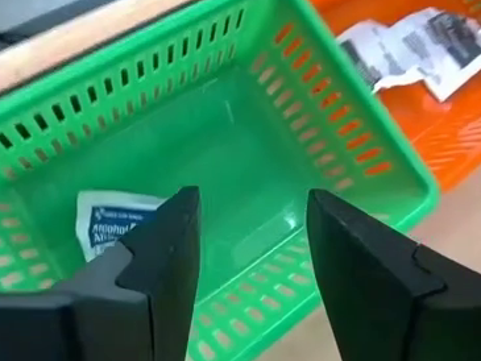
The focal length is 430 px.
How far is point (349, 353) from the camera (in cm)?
8.1
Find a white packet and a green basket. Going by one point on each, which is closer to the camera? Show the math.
White packet: pixel (112, 212), depth ~ 18.2 cm
Green basket: pixel (222, 103), depth ~ 21.2 cm
Depths: 18.2 < 21.2
Answer: white packet
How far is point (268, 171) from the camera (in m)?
0.208
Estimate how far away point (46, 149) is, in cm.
17.5
